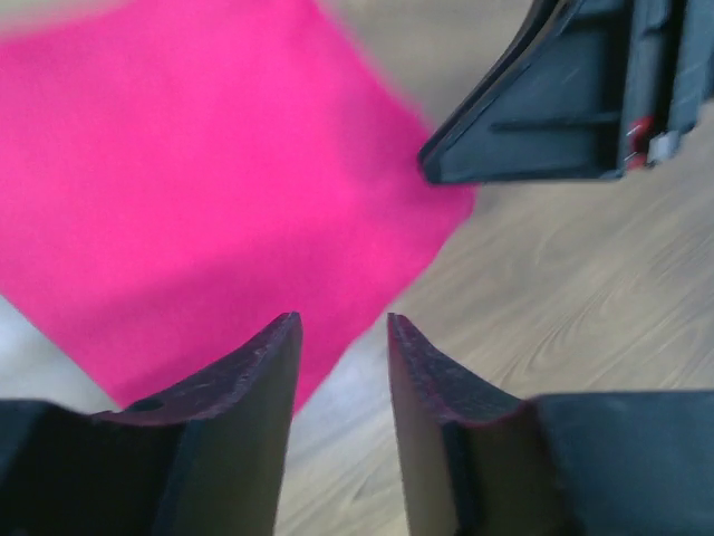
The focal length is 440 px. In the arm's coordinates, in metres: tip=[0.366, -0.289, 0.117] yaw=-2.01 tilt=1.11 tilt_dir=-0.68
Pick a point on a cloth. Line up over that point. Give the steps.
Cloth: pixel (201, 178)
Going straight down, the gripper lands at: (273, 330)
Error right in the image ≈ -0.042 m
Error up in the image ≈ 0.074 m
Image right, in the arm's axes = (cos(yaw), sin(yaw)) = (cos(-2.01), sin(-2.01)) = (-0.425, -0.905)
Image up, in the arm's axes = (-sin(yaw), cos(yaw)) = (0.905, -0.425)
Move = error right × image right + error up × image up = -0.042 × (-0.425, -0.905) + 0.074 × (0.905, -0.425) = (0.085, 0.007) m
New position = tip + move = (0.366, -0.289) + (0.085, 0.007) = (0.451, -0.282) m
Length of the move = √(0.085² + 0.007²) = 0.085 m
Lined up already (within 0.02 m)? 0.085 ≥ 0.02, so no
